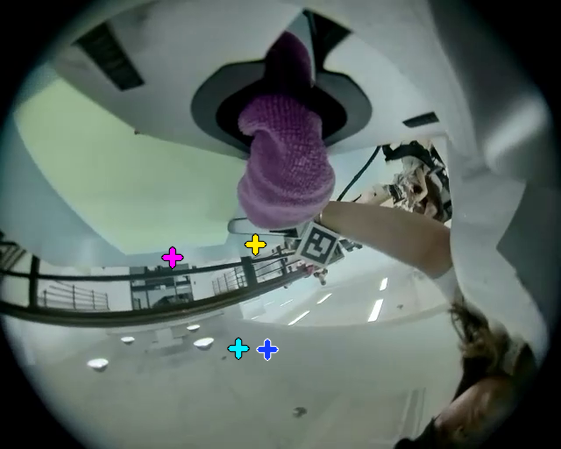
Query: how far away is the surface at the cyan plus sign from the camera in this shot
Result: Approximately 3.194 m.
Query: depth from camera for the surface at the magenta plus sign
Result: Approximately 0.463 m.
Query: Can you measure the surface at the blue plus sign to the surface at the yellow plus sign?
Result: Approximately 3.644 m.
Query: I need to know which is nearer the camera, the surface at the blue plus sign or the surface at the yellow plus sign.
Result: The surface at the yellow plus sign.
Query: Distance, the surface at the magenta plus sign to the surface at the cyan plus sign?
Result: Approximately 4.636 m.
